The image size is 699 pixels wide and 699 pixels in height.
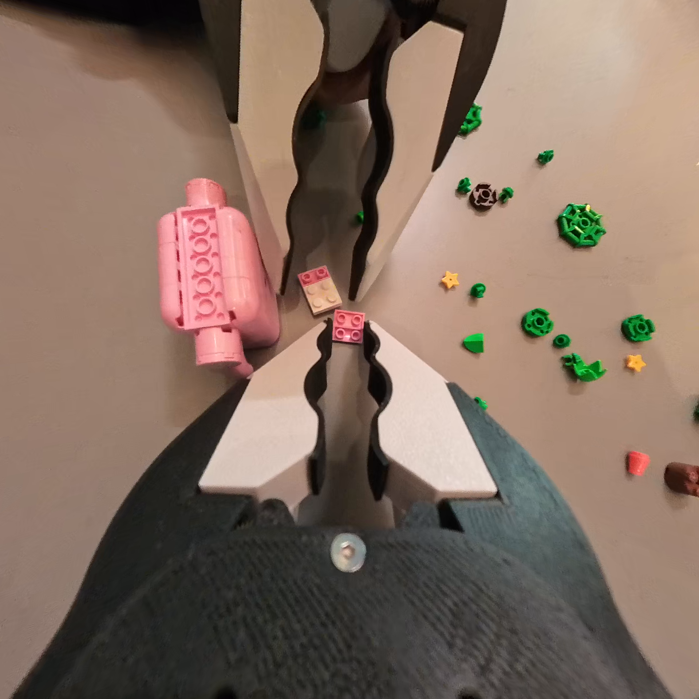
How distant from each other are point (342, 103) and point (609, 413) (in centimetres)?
22.1

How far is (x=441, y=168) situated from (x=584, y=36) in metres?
0.167

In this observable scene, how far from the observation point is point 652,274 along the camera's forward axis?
18.3 centimetres

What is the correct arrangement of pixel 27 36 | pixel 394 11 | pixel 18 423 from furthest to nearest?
pixel 27 36
pixel 18 423
pixel 394 11

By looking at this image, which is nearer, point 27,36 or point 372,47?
point 372,47

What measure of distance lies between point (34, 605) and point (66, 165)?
0.210 metres

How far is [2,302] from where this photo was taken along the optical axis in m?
0.142

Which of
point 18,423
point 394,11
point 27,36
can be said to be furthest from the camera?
point 27,36

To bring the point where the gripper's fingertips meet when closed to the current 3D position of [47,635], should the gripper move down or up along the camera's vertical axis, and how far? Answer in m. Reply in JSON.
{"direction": "down", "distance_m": 0.132}

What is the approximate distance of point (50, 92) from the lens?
0.165 meters

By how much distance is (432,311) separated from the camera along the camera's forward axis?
164mm

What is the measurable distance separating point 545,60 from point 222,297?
0.917 feet

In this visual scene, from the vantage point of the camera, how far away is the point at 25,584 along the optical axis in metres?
0.123

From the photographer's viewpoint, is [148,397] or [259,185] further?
[148,397]

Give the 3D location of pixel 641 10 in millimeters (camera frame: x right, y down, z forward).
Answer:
(224, -261, 226)

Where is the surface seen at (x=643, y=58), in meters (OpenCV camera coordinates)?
(0.217, -0.215, 0.217)

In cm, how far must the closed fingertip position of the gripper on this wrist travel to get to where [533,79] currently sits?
21.9

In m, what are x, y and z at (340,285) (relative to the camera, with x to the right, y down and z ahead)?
(-0.005, -0.035, 0.162)

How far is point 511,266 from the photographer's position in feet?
0.573

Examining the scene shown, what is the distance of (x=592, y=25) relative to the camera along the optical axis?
0.218m

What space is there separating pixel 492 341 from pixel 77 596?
176 mm

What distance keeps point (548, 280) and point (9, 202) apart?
29.7 cm

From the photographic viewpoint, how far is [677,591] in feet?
0.487

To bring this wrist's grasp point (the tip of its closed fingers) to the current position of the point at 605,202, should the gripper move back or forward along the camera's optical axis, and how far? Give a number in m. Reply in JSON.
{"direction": "forward", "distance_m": 0.037}

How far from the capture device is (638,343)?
0.567 ft

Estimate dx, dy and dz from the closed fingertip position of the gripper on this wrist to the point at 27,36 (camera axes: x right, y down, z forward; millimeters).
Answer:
(-186, -166, 17)

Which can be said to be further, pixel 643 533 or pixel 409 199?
pixel 643 533
